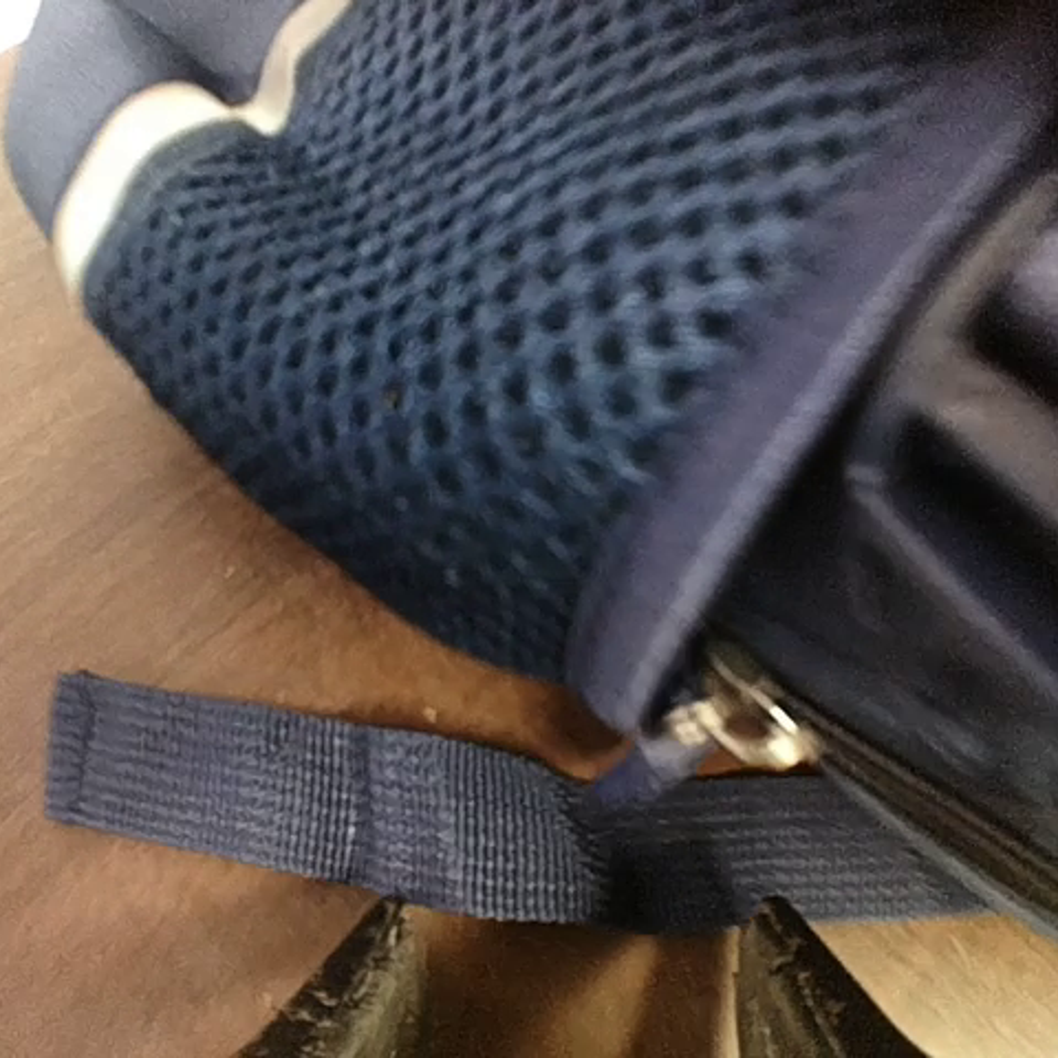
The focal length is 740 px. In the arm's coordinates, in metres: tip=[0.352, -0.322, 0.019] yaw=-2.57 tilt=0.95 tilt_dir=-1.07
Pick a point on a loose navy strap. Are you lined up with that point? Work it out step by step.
Loose navy strap: pixel (294, 796)
Where the gripper would land, going straight down: (576, 936)
Offset right in the image ≈ -0.044 m
Offset up in the image ≈ 0.019 m
Image right, in the arm's axes = (cos(yaw), sin(yaw)) = (cos(-2.57), sin(-2.57)) = (-0.841, -0.541)
Image up, in the arm's axes = (-sin(yaw), cos(yaw)) = (0.541, -0.841)
Move = offset right × image right + offset up × image up = -0.044 × (-0.841, -0.541) + 0.019 × (0.541, -0.841) = (0.047, 0.008) m
Target = tip + move = (0.352, -0.322) + (0.047, 0.008) = (0.399, -0.314) m
Distance to move = √(0.047² + 0.008²) = 0.048 m
Lined up (within 0.02 m)? 0.048 ≥ 0.02, so no
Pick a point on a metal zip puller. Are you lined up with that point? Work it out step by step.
Metal zip puller: pixel (743, 730)
Where the gripper would land, going straight down: (576, 936)
Offset right in the image ≈ 0.011 m
Offset up in the image ≈ 0.018 m
Image right, in the arm's axes = (cos(yaw), sin(yaw)) = (cos(-2.57), sin(-2.57)) = (-0.841, -0.541)
Image up, in the arm's axes = (-sin(yaw), cos(yaw)) = (0.541, -0.841)
Move = offset right × image right + offset up × image up = 0.011 × (-0.841, -0.541) + 0.018 × (0.541, -0.841) = (0.000, -0.021) m
Target = tip + move = (0.352, -0.322) + (0.000, -0.021) = (0.352, -0.343) m
Distance to move = √(0.000² + (-0.021)²) = 0.021 m
Lined up (within 0.02 m)? 0.021 ≥ 0.02, so no
